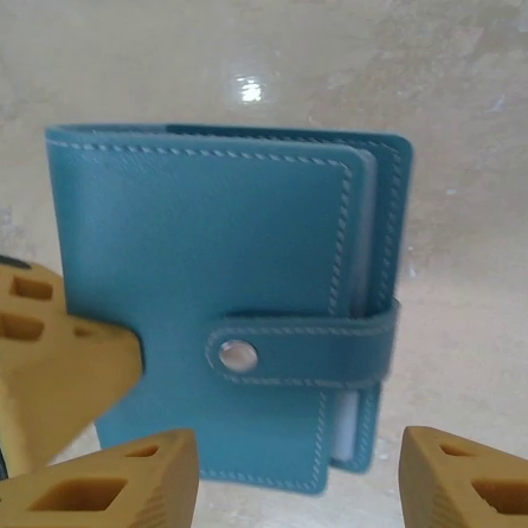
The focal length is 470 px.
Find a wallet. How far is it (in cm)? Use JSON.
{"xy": [240, 245], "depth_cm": 10.6}
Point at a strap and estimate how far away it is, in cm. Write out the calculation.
Pixel: (316, 352)
Endpoints: (208, 360), (391, 343)
Size in the image = √((391 - 208)² + (360 - 343)²) = 184 px
True size ≈ 4.6 cm
Depth = focal length · true size / size in the image = 470 · 4.6 / 184 = 11.8 cm
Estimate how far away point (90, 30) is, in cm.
38.2
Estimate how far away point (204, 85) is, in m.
0.33
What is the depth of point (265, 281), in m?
0.11
